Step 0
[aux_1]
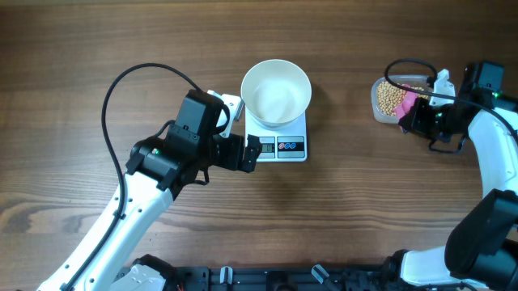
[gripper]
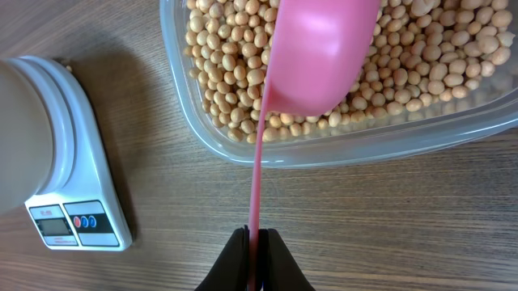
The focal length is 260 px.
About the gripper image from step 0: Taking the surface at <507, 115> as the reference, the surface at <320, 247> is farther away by 10.9 cm.
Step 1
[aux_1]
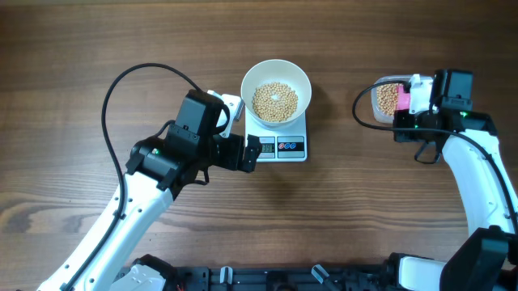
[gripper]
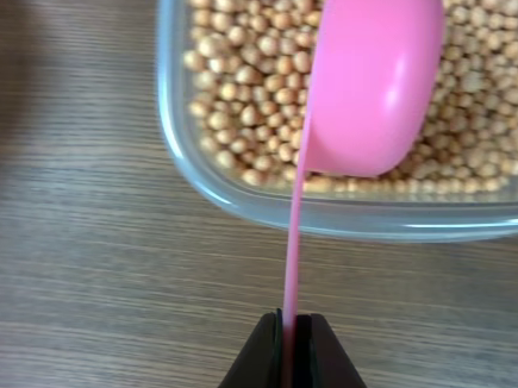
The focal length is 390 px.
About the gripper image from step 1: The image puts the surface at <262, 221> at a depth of 12.8 cm.
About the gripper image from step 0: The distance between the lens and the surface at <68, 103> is 24.8 cm.
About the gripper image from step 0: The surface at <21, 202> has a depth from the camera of 23.6 cm.
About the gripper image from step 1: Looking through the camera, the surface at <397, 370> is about 19.3 cm away.
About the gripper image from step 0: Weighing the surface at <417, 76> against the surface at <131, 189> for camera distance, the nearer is the surface at <417, 76>.
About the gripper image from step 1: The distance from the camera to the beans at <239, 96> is 13.6 cm.
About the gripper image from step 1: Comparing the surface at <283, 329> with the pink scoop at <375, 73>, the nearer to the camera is the surface at <283, 329>.
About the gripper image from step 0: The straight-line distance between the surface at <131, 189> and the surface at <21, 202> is 9.1 cm.
